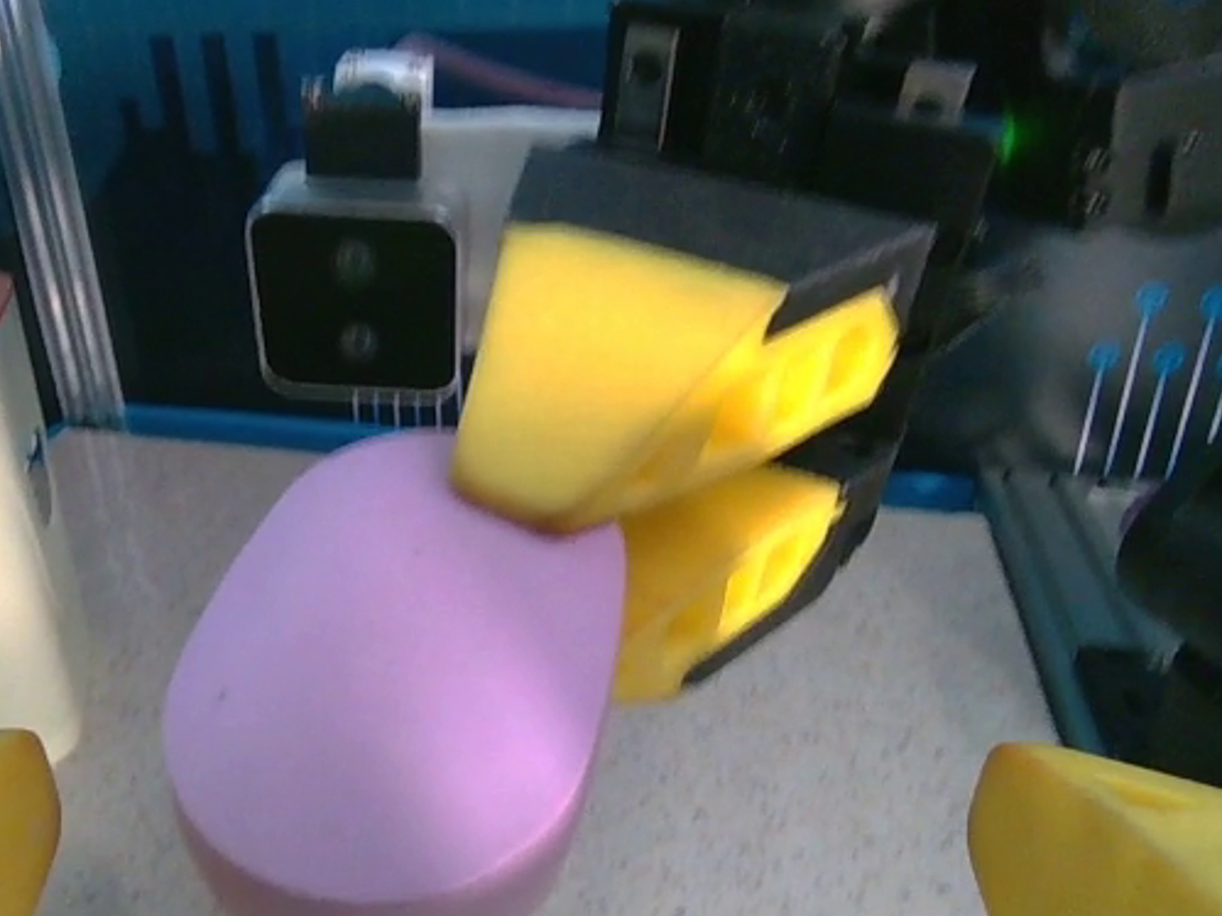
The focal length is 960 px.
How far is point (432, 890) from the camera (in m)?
0.072
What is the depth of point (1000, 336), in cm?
62.8
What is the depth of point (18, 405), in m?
0.409
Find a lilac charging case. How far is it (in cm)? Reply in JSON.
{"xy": [390, 691], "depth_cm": 8.3}
